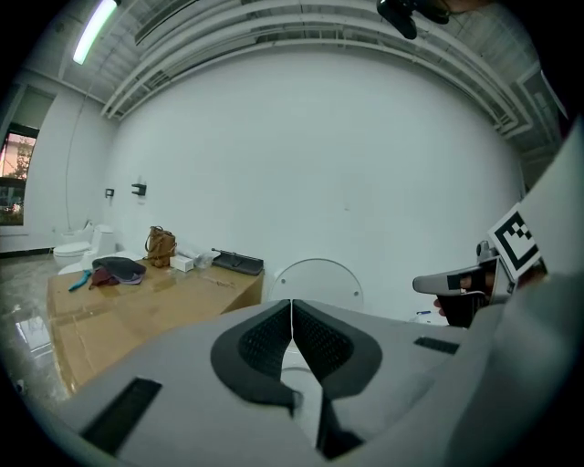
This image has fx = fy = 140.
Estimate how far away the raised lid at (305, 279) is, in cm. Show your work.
Actual span ~ 31.7 cm
Opposite edges: (276, 276), (361, 287)
Span in pixels = sqrt((361 - 276)**2 + (287 - 276)**2) = 86 px
Depth = focal length * actual span / span in pixels = 140 * 31.7 / 86 = 51.6 cm
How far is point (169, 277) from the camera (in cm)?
45.2
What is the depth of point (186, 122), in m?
0.785
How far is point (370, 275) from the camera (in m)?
0.666
